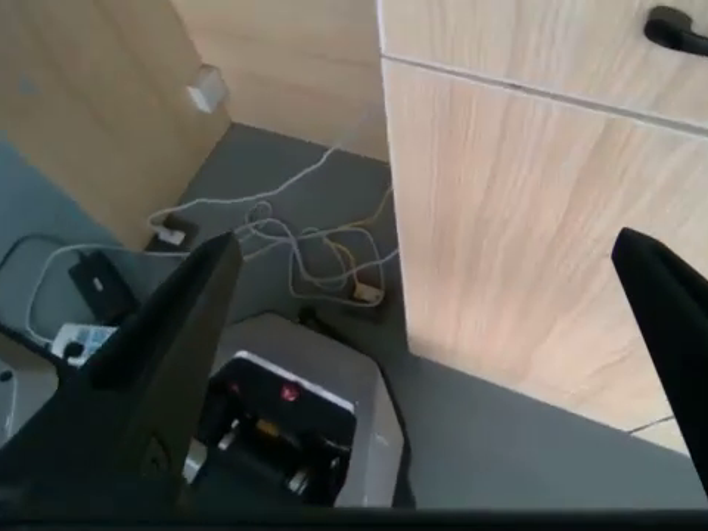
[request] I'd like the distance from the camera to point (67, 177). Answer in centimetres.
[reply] 108.5 centimetres.
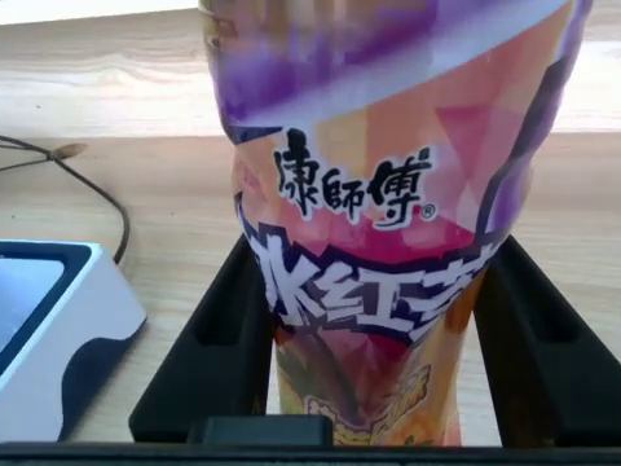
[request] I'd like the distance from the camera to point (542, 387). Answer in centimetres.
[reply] 6.8 centimetres.
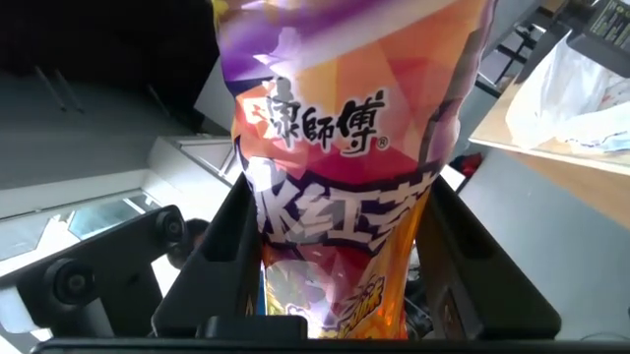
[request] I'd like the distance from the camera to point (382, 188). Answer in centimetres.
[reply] 7.7 centimetres.
